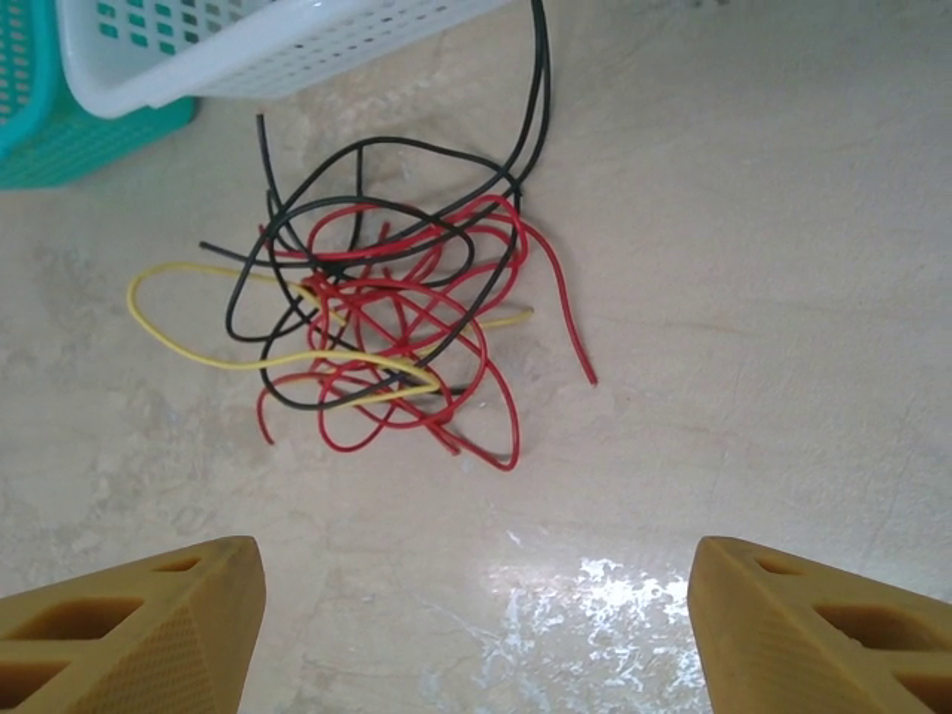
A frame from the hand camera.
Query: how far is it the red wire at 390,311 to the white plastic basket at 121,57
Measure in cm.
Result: 18.8
